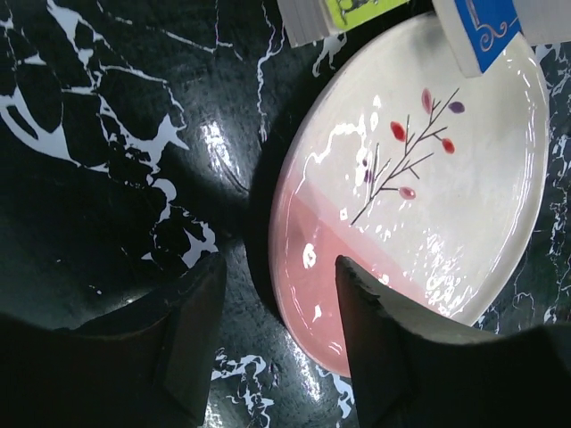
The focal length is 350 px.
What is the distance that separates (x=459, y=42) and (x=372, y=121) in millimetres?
46

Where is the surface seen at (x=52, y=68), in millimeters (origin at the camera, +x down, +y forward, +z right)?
(-46, 107, -73)

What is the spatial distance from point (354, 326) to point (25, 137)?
124 millimetres

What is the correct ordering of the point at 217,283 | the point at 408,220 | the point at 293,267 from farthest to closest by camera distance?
1. the point at 408,220
2. the point at 293,267
3. the point at 217,283

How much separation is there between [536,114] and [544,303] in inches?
8.72

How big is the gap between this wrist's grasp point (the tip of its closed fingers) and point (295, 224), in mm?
20

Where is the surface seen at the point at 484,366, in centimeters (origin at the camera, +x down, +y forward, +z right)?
(2.0, 4.7, 2.7)

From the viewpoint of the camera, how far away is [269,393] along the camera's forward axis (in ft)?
0.644

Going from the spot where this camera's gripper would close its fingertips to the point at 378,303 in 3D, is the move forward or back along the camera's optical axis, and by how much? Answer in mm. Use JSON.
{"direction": "back", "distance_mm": 55}

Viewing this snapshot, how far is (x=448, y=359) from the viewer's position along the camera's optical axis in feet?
0.175

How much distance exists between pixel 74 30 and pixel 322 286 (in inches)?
5.72

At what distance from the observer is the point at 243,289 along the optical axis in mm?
166

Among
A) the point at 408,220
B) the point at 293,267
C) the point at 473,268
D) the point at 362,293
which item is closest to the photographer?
the point at 362,293

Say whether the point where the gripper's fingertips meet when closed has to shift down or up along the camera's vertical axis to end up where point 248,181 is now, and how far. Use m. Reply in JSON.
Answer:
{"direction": "up", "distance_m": 0.035}

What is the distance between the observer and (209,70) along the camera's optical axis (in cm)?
12.9

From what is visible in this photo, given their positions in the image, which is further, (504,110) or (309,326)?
(504,110)

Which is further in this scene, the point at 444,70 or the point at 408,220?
the point at 408,220

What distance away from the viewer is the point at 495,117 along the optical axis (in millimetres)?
204

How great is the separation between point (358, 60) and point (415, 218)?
0.315 ft

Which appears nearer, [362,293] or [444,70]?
[362,293]

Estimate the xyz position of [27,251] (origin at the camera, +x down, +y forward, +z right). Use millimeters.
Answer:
(12, 119, -90)

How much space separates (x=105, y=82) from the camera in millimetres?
115

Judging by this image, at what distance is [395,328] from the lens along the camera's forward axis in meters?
0.077

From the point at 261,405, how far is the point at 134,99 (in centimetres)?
17.1

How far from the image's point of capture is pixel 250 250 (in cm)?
16.1

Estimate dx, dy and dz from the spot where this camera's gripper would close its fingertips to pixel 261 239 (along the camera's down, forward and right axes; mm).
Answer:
(-9, 13, -10)

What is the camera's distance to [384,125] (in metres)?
0.166
